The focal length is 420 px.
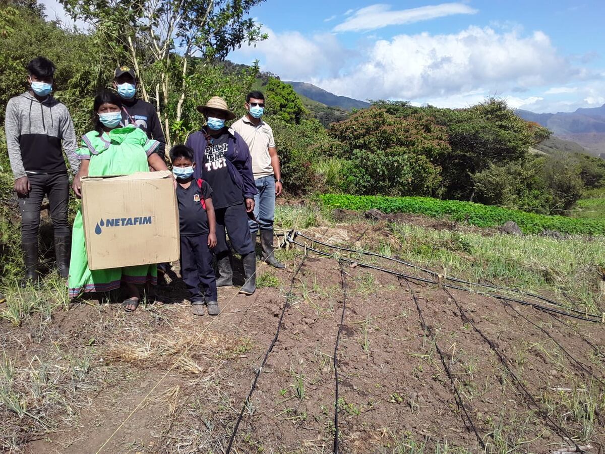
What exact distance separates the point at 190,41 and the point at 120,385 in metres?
4.79

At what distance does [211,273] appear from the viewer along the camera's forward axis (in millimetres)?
3287

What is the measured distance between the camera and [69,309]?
3041 mm

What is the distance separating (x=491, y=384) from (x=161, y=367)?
6.87 feet

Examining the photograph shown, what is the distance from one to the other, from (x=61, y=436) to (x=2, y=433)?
0.83 feet

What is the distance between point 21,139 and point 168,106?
2822 mm

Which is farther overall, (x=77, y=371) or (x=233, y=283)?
(x=233, y=283)

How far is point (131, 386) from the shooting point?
2379 millimetres

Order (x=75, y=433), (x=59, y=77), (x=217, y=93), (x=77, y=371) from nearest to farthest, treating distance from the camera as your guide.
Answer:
(x=75, y=433), (x=77, y=371), (x=217, y=93), (x=59, y=77)

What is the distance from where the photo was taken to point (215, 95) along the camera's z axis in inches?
225

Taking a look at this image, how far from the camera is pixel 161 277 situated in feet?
12.3

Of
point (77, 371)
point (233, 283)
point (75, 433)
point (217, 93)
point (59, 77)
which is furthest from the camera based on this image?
point (59, 77)

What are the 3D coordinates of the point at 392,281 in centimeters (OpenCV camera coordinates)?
(94, 57, 440)

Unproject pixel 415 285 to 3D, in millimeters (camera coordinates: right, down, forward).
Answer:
(1175, 605, 4359)

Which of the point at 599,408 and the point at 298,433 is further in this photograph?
the point at 599,408

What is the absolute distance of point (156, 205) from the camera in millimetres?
2830

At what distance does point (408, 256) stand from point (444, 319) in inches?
75.6

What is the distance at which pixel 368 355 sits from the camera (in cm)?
292

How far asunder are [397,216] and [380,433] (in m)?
8.85

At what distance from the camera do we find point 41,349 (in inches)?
104

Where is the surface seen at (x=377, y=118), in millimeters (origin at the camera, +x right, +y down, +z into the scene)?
(2441, -3526, 13688)

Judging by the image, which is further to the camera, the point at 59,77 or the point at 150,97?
the point at 59,77

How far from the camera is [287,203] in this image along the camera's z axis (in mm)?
9992
